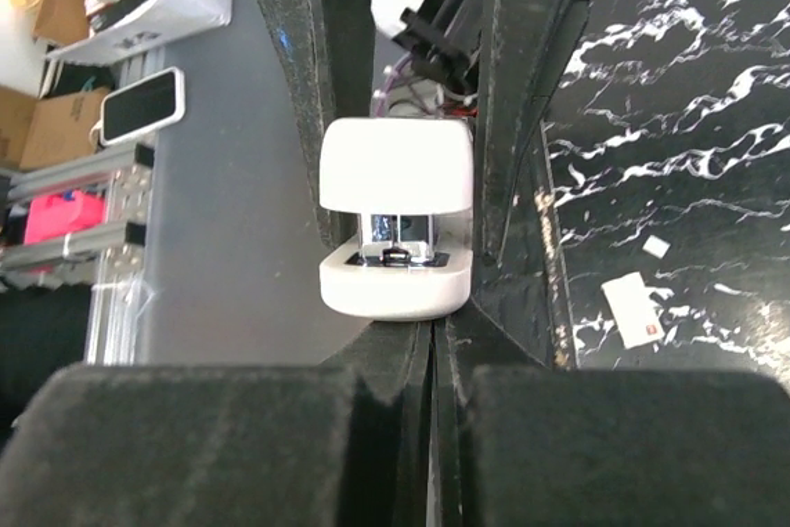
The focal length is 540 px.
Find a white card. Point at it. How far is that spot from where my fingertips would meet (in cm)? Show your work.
Where the fingertips would meet: pixel (435, 272), depth ≈ 14.9 cm
White card: pixel (626, 292), depth ≈ 44.6 cm
Ahead = object depth − fingertip depth = 44.6 − 14.9 = 29.7 cm
Right of the fingertips ≈ 15.4 cm
Down from the fingertips ≈ 5.6 cm
Distance = √(ahead² + right² + down²) = √(29.7² + 15.4² + 5.6²) = 33.9 cm
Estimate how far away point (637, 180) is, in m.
0.477
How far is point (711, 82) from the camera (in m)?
0.475
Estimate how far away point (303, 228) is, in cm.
60.2
